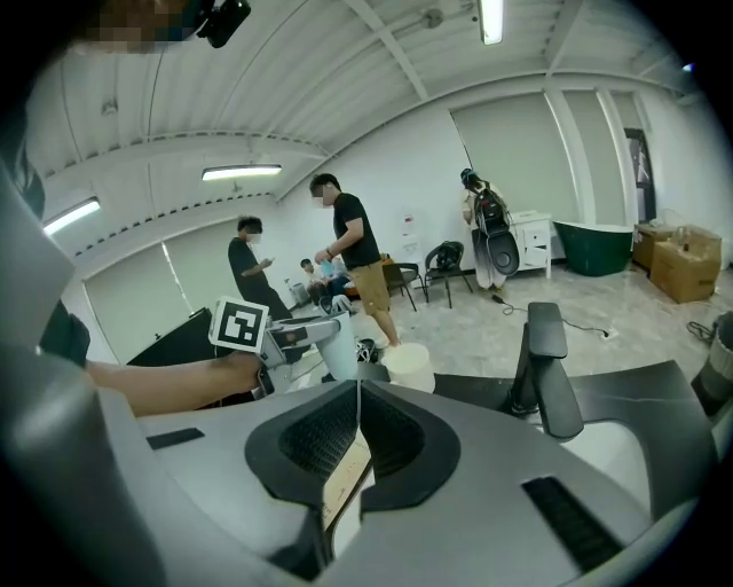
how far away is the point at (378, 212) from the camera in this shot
About 2.74 m.
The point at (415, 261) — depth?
About 2.58 m.
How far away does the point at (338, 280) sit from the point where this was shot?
About 2.97 m.
